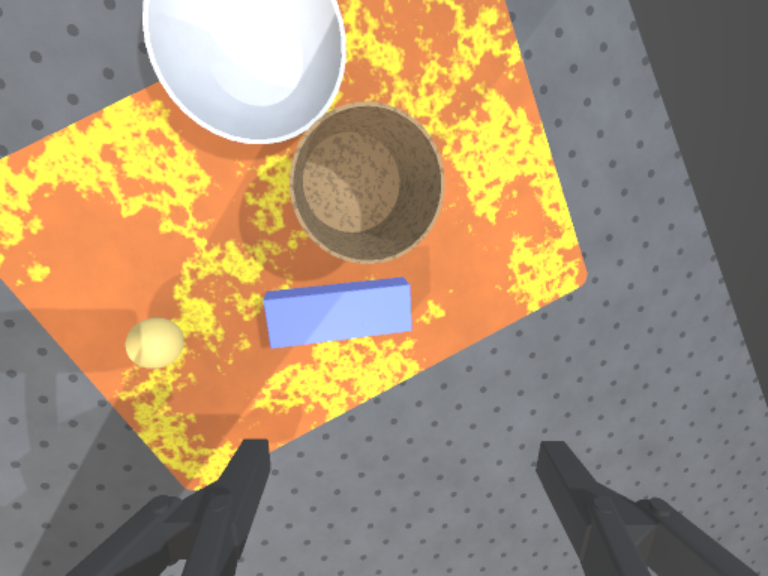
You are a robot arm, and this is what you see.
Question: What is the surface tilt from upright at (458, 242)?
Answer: About 90 degrees.

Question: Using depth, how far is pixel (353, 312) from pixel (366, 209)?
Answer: About 9 cm.

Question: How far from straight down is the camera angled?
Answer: About 19 degrees.

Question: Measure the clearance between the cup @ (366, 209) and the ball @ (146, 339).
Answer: About 14 cm.

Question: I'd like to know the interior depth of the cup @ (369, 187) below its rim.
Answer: About 10 cm.

